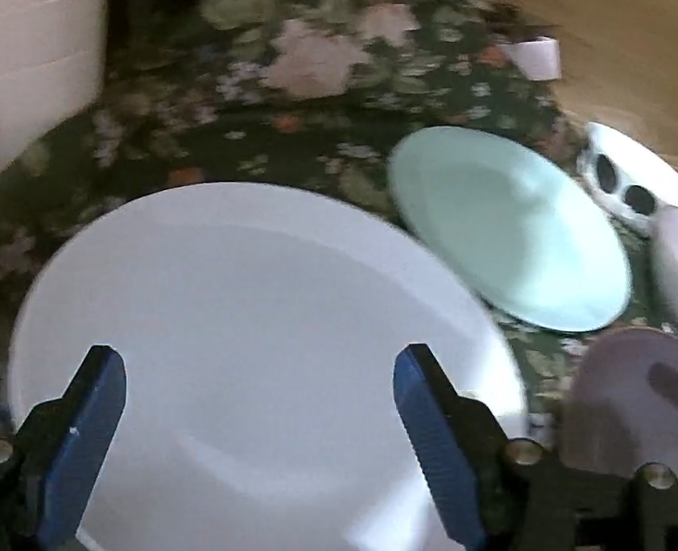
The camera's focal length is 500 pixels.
Query: What depth does the camera see the surface at (209, 387) at in cm?
Result: 18.3cm
Query: How far away does the white plate at (261, 399) sit from the point where this was shot in cm?
Result: 18.8cm
